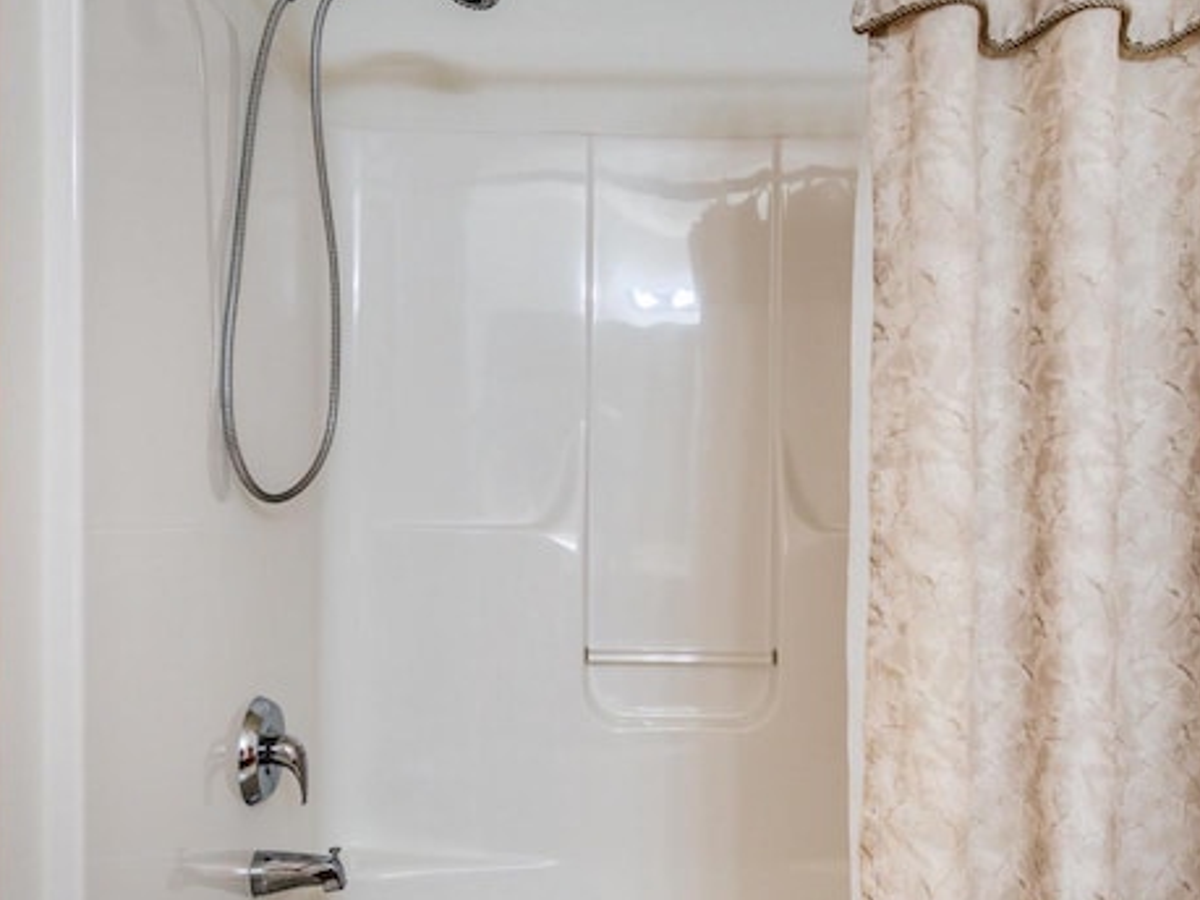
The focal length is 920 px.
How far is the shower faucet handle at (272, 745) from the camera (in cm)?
130.6
